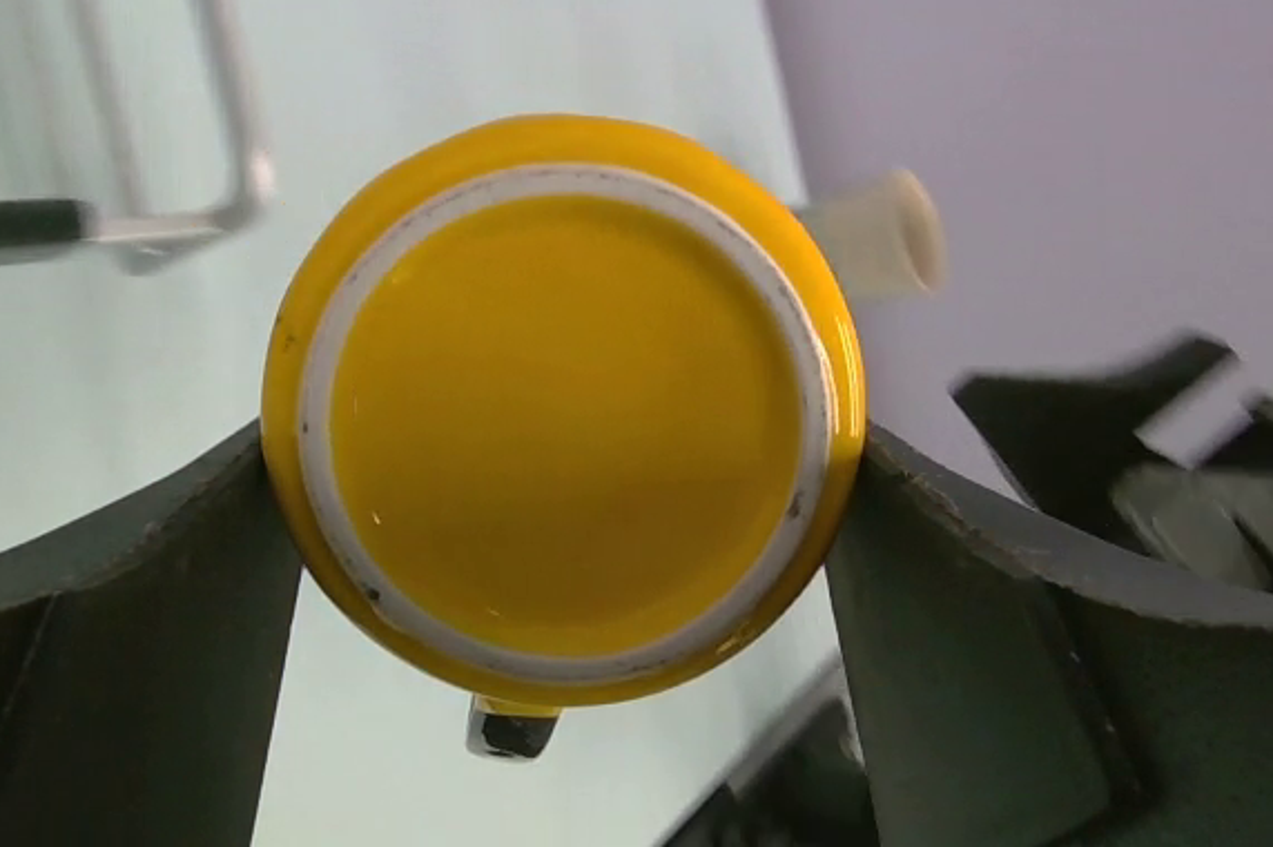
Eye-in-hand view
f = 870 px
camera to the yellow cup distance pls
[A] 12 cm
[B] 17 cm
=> [A]
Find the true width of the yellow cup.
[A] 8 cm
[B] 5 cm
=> [A]
